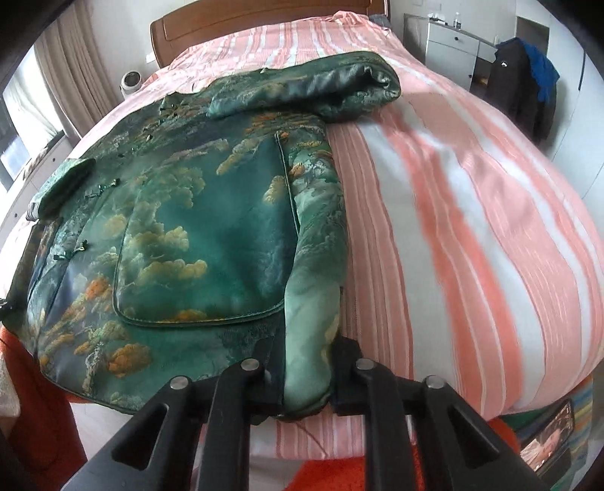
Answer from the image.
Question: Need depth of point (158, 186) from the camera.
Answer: Roughly 15.8 centimeters.

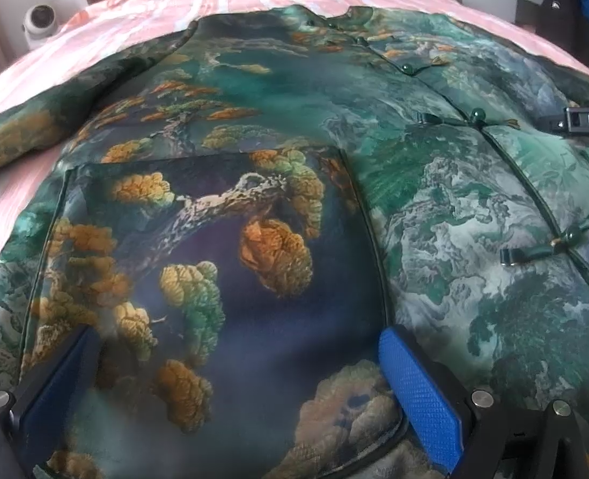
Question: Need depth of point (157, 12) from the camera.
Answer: Roughly 65.6 centimeters.

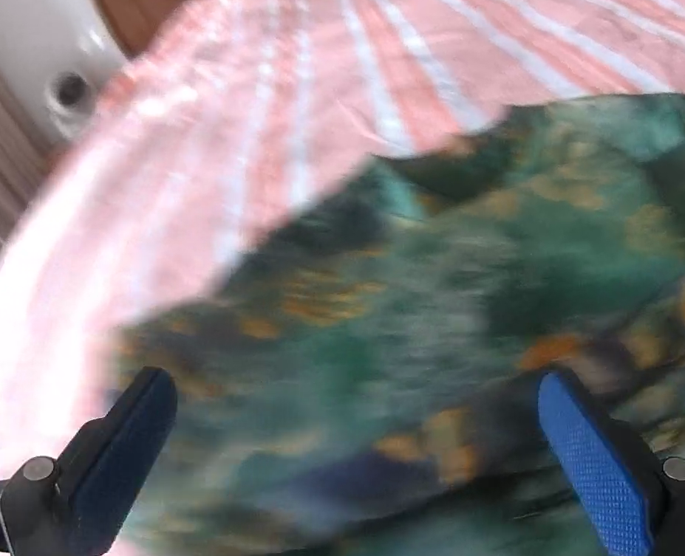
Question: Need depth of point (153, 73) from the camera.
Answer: Roughly 114.7 centimeters.

